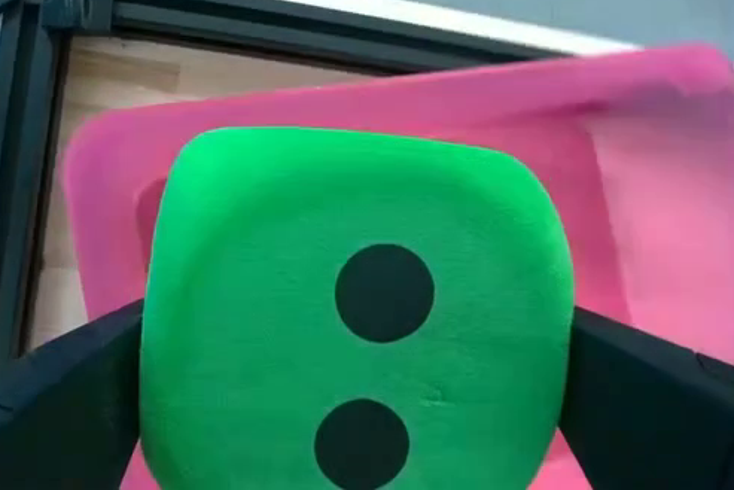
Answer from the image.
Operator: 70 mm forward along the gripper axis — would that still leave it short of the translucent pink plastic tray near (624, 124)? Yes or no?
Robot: Yes.
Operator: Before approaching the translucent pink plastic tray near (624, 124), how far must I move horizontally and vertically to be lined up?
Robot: 148 mm to the right; 22 mm up.
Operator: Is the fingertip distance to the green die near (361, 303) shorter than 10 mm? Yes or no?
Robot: No.
